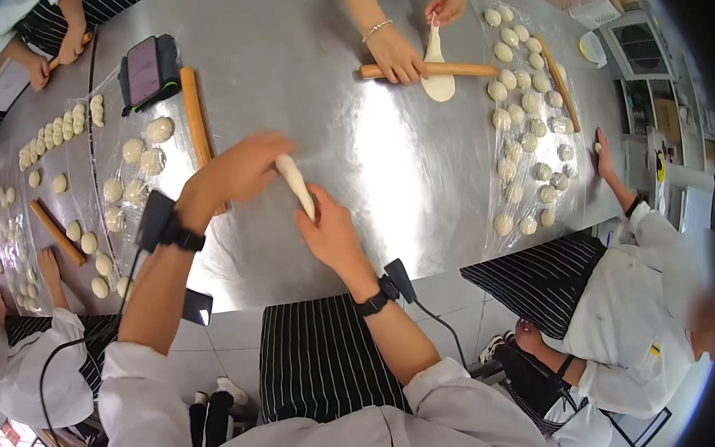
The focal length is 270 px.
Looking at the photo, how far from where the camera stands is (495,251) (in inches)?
22.75

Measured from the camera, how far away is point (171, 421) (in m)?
0.166

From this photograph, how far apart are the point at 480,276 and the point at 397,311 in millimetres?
746

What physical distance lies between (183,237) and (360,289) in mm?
257

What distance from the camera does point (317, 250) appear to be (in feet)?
1.282

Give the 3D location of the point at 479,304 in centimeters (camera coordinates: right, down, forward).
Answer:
(87.9, 56.1, 168.2)

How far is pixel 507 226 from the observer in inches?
21.94

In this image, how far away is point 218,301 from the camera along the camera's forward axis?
20.81 inches

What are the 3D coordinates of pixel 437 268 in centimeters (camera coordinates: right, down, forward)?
(18.0, 9.7, 56.7)

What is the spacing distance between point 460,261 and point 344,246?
32.0cm

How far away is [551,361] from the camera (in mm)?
610

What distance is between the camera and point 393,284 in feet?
1.286

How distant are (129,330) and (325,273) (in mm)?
367

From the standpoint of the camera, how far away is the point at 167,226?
238 mm

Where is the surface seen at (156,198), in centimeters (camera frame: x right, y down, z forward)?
(-22.2, -3.0, 23.2)

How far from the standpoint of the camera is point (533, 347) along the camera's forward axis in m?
0.680
